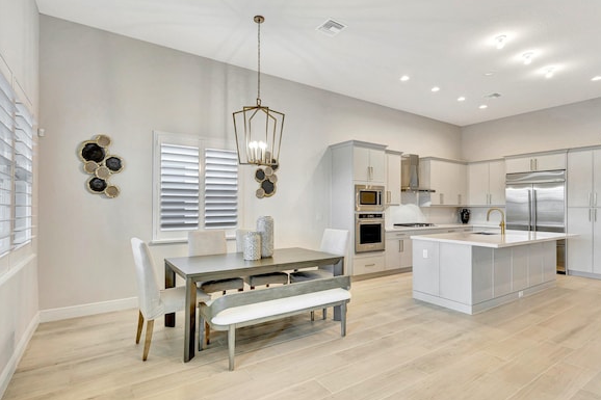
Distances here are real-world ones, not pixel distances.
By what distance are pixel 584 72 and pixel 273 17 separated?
4.61 metres

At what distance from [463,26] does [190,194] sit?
3756mm

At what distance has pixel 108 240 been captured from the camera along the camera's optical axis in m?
3.84

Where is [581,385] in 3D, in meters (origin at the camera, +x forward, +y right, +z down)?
(2.33, 1.95, 1.29)

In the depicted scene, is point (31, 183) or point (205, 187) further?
point (205, 187)

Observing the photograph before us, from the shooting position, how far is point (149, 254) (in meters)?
2.58

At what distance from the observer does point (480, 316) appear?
373 cm

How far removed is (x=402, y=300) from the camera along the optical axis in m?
4.33

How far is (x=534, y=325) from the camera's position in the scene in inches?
136

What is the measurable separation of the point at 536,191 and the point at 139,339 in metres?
6.87

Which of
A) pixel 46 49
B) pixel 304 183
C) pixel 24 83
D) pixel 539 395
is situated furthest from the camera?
pixel 304 183

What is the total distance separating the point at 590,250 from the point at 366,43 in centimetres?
528

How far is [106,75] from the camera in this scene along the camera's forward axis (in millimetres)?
3821

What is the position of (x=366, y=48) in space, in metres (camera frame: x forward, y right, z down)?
(4.15, 0.83, -1.91)

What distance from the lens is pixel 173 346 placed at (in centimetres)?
291

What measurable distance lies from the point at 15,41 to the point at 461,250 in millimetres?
4638

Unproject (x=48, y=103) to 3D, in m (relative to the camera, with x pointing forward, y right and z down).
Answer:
(3.51, -2.69, -1.03)

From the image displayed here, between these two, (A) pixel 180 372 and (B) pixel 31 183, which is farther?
(B) pixel 31 183

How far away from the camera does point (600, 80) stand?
16.8ft

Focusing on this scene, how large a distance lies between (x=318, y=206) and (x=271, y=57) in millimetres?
2426

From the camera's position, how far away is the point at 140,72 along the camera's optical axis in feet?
13.2

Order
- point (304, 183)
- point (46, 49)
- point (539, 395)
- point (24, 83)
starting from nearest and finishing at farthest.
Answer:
point (539, 395) → point (24, 83) → point (46, 49) → point (304, 183)

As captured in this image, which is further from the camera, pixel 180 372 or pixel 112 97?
pixel 112 97
